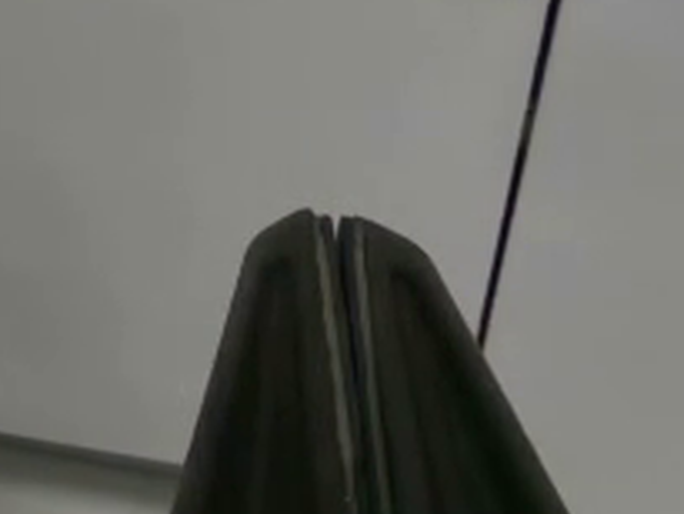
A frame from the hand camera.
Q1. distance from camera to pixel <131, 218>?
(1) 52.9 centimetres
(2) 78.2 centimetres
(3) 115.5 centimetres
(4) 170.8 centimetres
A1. 1

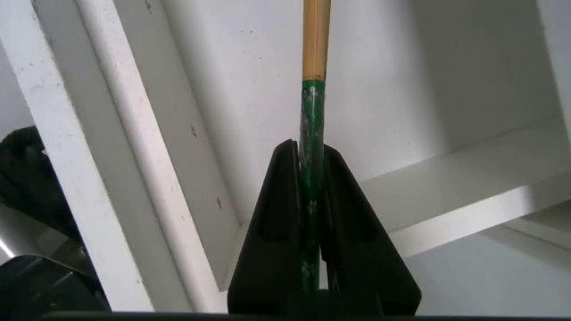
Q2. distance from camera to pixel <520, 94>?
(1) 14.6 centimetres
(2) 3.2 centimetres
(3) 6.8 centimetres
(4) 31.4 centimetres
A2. 4

